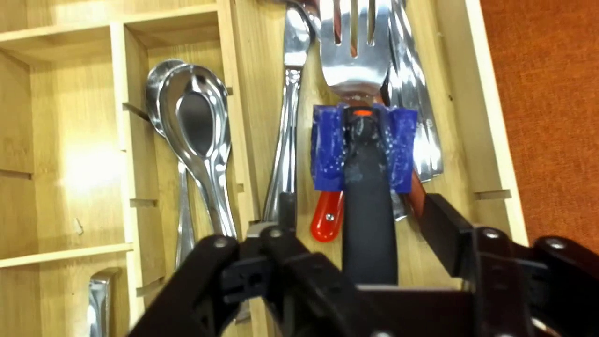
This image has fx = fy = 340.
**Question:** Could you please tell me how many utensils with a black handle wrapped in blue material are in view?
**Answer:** There is one utensil with a black handle wrapped in blue material.

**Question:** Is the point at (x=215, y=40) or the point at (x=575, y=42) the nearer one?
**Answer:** The nearer one is the point at (x=215, y=40).

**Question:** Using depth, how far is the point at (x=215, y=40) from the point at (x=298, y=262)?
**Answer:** They're about 7.8 inches apart.

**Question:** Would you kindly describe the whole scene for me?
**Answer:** A light wooden tray divided into compartments holds metal cutlery, including spoons on the left and a fork with a black handle nearer the middle. Dark gripper parts reach in from the bottom of the picture, and an orange-brown textured surface is visible on the right.

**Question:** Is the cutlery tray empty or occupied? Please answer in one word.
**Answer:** Occupied

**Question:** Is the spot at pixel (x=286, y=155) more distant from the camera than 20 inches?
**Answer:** no

